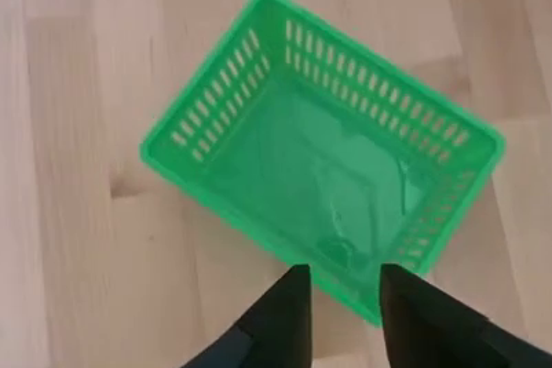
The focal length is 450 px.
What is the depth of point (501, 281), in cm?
27.1
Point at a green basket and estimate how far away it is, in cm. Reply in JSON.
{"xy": [331, 156], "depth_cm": 27.9}
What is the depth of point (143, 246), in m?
0.28
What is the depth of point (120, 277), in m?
0.28
